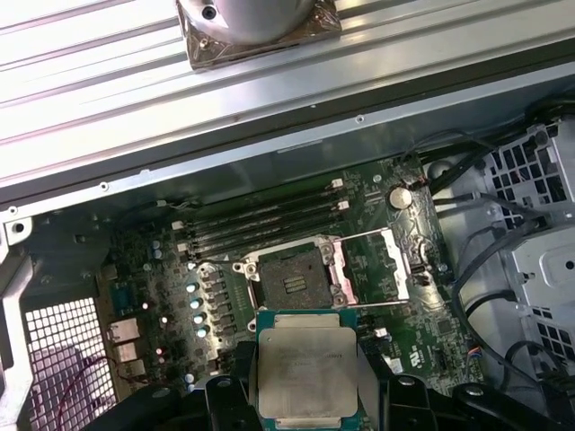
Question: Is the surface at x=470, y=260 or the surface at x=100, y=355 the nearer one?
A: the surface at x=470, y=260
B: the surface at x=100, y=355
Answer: B

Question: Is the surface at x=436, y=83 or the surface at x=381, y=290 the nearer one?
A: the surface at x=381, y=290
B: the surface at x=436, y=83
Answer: B

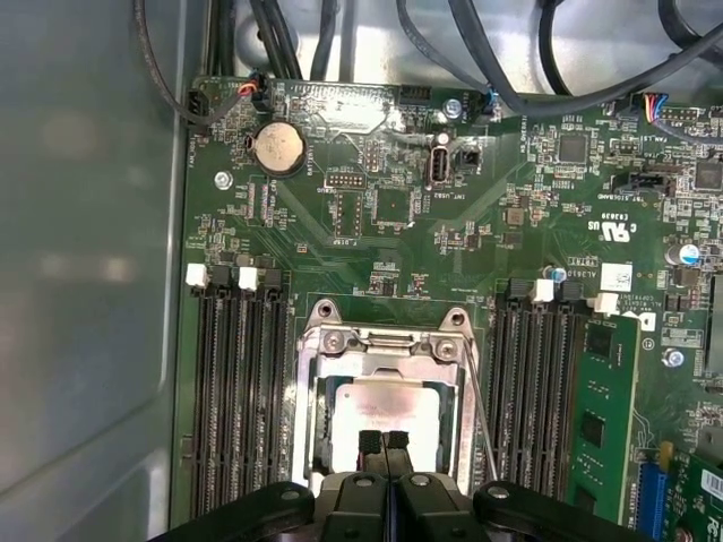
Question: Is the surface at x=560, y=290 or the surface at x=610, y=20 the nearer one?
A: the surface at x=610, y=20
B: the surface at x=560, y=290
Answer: B

